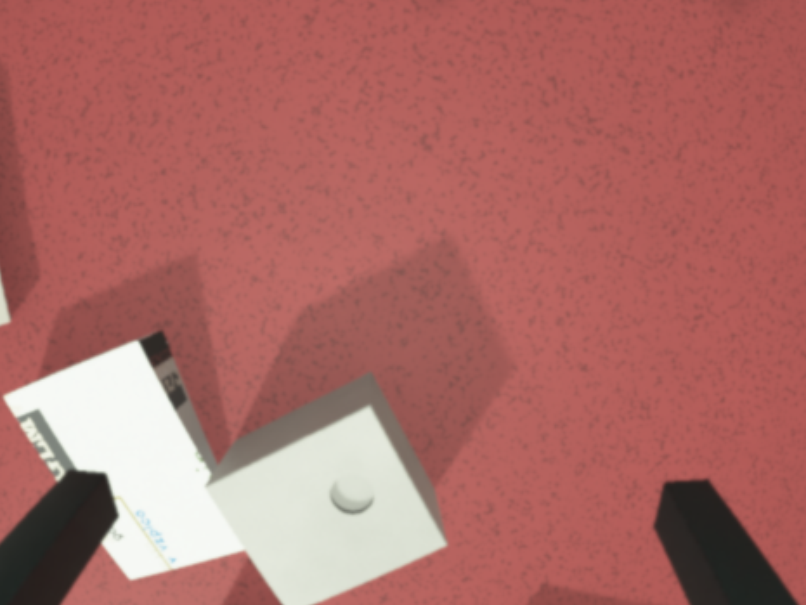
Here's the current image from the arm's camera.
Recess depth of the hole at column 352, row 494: 0.3 cm
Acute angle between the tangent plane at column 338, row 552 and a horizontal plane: 0°
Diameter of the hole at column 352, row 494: 1.5 cm
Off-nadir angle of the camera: 6°
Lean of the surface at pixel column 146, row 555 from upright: 75°
